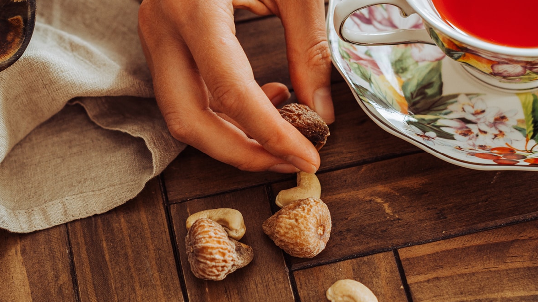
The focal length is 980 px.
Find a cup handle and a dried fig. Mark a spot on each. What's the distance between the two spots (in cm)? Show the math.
Cup handle: at (376, 36), depth: about 41.7 cm
Dried fig: at (301, 227), depth: about 41.3 cm
Offset across the image: about 8.7 cm
Depth offset = 41.7 - 41.3 = 0.4 cm
Total distance = sqrt(offset across the image^2 + depth offset^2) = sqrt(8.7^2 + 0.4^2) = 8.7 cm
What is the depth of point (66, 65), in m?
0.457
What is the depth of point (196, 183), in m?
0.449
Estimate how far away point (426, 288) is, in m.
0.417
